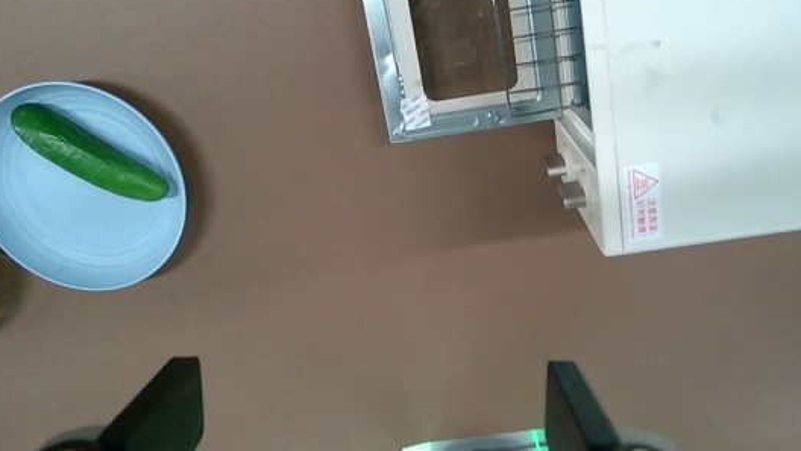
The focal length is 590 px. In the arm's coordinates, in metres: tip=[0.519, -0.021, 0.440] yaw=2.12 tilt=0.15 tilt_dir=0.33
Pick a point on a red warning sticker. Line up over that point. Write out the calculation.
Red warning sticker: pixel (643, 178)
Spot straight below the gripper: (427, 98)
Offset right in the image ≈ 0.146 m
Offset up in the image ≈ -0.026 m
Image right, in the arm's axes = (cos(yaw), sin(yaw)) = (cos(2.12), sin(2.12)) = (-0.522, 0.853)
Image up, in the arm's axes = (-sin(yaw), cos(yaw)) = (-0.853, -0.522)
Move = offset right * image right + offset up * image up = 0.146 * (-0.522, 0.853) + (-0.026) * (-0.853, -0.522) = (-0.054, 0.138) m
Goal = tip + move = (0.519, -0.021) + (-0.054, 0.138) = (0.465, 0.117) m
Distance to move = sqrt((-0.054)^2 + 0.138^2) = 0.148 m
Lined up before moving (within 0.02 m)? 0.148 >= 0.02, so no
